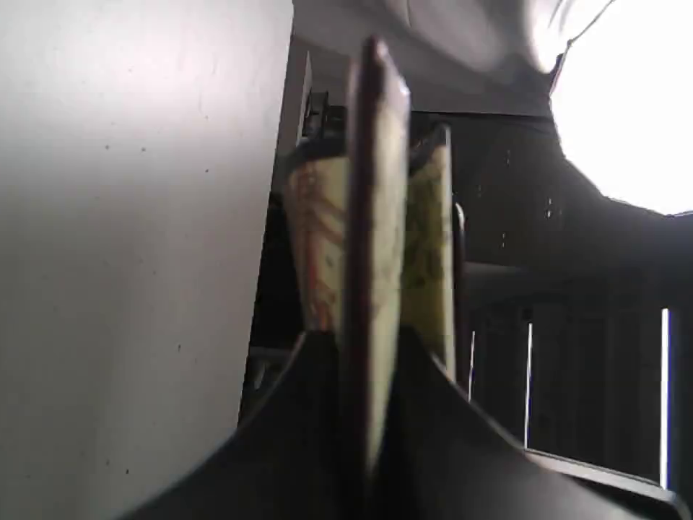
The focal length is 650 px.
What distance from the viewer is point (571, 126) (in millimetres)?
2827

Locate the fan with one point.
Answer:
(382, 216)

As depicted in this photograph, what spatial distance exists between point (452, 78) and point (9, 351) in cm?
255.6

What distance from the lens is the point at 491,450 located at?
78 mm

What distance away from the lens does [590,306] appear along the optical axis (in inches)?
188.11

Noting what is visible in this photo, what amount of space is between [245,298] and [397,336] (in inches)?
18.07

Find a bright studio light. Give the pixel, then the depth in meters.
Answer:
(678,101), 2.788 meters

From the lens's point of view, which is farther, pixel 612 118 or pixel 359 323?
pixel 612 118

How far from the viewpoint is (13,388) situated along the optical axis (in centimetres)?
19.4

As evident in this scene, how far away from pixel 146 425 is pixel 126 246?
104 mm

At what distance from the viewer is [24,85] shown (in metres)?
0.179

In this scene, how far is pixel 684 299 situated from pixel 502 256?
1188 mm

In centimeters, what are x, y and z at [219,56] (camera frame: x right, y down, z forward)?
(-7.5, -12.0, 38.0)

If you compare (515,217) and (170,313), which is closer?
(170,313)

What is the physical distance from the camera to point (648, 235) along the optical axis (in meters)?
4.378

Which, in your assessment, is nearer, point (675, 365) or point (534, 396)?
point (675, 365)

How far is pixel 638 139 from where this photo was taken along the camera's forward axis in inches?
110.78

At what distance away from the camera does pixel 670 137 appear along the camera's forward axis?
280.2 centimetres

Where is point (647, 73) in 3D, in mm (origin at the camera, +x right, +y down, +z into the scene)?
(1304, -808, 2794)
